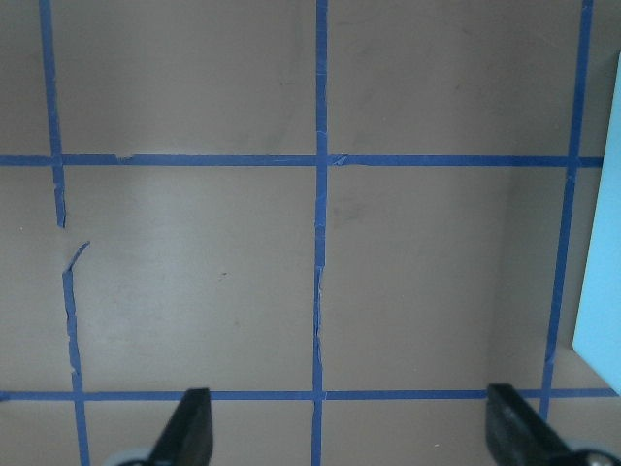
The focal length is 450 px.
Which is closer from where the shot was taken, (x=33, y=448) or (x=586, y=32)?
(x=586, y=32)

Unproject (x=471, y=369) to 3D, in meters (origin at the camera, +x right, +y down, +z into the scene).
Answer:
(0.163, 0.140, 0.463)

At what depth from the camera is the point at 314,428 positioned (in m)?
0.473

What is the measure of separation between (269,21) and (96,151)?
0.644 feet

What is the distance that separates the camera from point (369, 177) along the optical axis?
42.4 centimetres

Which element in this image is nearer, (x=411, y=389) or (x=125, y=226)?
(x=125, y=226)

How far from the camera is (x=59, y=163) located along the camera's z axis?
0.417 meters

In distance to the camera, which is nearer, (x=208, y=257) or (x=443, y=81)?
(x=443, y=81)

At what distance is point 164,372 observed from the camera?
45.8 cm

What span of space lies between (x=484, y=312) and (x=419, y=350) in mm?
76

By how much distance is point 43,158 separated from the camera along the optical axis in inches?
16.37

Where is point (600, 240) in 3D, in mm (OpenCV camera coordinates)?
(273, 7, 428)

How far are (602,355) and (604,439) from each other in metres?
0.141

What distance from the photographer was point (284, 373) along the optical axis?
0.461 meters

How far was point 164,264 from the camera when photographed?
43.7cm

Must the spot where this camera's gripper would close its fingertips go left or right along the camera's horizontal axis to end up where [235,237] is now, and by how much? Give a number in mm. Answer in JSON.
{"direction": "left", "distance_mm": 86}

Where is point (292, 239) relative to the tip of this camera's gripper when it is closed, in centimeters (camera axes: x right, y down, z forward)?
(-3.1, -5.2, 27.4)

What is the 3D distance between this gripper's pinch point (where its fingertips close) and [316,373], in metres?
0.313

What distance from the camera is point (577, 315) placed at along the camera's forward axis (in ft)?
1.483

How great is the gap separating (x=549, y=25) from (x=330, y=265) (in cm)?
29.4

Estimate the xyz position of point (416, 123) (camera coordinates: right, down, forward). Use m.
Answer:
(0.096, -0.101, 0.415)

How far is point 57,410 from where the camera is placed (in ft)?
1.523

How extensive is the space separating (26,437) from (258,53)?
0.456 metres

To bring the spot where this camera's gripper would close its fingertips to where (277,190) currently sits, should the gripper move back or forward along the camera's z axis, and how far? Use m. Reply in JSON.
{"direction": "forward", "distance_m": 0.265}

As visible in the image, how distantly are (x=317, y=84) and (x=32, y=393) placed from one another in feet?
1.381
